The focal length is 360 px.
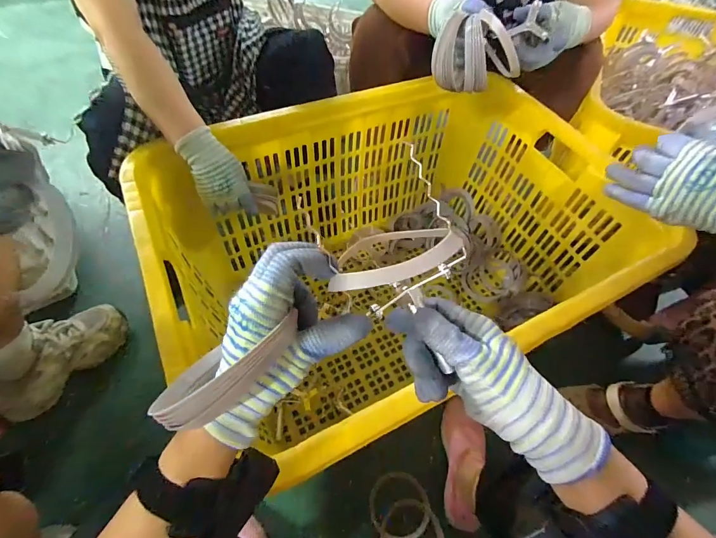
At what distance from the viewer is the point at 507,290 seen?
0.957 m

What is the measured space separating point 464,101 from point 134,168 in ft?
2.483

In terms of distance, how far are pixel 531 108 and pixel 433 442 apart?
0.759 meters

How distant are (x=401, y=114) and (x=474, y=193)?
1.077ft

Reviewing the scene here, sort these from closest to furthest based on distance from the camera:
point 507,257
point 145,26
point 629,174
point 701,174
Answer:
point 701,174
point 629,174
point 145,26
point 507,257

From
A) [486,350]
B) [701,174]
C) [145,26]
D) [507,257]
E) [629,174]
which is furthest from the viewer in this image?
[507,257]

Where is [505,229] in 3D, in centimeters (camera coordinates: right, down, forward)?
(39.6, -10.4, 95.4)

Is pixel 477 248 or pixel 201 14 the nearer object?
pixel 201 14

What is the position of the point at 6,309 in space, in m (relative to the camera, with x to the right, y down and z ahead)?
(-0.582, 0.067, 0.590)

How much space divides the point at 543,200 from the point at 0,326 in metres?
1.094

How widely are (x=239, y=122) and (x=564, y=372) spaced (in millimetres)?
1035

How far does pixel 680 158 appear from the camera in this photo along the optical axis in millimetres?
382

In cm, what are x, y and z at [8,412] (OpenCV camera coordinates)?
(-67.7, 27.8, 69.0)

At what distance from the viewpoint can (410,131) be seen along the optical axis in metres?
0.874

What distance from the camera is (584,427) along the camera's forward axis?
0.803ft

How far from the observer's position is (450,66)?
58.2 centimetres

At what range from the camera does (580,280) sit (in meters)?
0.801

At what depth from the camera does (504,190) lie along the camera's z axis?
0.917m

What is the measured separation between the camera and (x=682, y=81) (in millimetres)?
1016

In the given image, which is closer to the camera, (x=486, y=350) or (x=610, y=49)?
(x=486, y=350)

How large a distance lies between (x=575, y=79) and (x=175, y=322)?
982 millimetres

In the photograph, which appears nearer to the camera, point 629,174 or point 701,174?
point 701,174

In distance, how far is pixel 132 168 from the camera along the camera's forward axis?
58.2 cm
